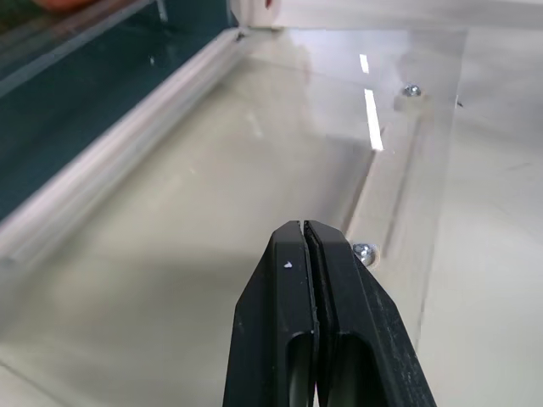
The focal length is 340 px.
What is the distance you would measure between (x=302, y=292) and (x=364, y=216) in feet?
0.402

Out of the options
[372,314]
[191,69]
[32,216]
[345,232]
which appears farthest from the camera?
[191,69]

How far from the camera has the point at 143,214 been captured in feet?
0.588

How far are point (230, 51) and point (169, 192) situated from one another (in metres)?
0.124

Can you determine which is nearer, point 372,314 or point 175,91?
point 372,314

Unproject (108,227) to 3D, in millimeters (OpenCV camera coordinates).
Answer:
(-85, 12, 172)

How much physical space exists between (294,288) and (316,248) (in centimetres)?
1.5

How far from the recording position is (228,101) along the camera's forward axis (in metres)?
0.244

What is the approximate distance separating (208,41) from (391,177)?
0.518 ft

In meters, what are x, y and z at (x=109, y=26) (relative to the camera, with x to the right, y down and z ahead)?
(-0.085, -0.094, 0.172)

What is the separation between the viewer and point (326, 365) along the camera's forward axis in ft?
0.200

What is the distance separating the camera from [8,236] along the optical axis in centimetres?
13.0

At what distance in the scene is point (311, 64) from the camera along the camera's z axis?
0.911ft

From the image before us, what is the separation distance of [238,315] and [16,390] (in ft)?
0.401

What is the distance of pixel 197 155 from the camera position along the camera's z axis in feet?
0.685

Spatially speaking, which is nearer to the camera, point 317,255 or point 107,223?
point 317,255

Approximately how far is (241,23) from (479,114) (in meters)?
0.187

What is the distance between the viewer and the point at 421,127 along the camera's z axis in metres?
0.228

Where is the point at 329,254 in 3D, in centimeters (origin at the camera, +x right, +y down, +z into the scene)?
(1.2, 1.1, 7.3)

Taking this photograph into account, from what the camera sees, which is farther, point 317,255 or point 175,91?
point 175,91

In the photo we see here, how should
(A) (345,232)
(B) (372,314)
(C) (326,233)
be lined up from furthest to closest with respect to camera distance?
1. (A) (345,232)
2. (C) (326,233)
3. (B) (372,314)

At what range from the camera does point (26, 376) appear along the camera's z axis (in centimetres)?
12.9

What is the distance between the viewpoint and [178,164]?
204 mm
